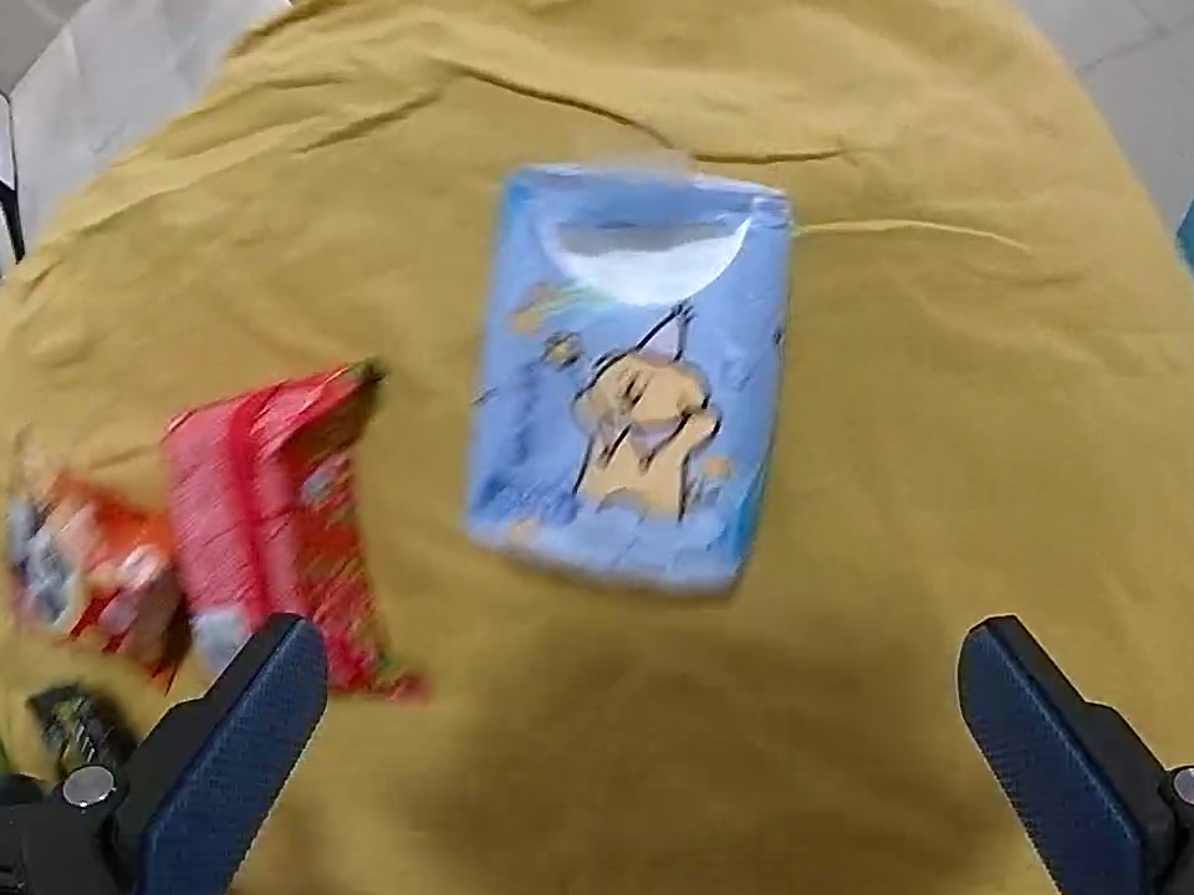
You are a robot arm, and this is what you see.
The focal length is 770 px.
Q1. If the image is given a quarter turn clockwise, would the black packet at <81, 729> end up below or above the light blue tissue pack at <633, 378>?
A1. above

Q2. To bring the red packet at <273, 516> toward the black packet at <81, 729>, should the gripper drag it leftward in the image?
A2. yes

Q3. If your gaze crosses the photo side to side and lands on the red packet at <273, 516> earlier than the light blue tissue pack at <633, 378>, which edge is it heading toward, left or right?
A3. right

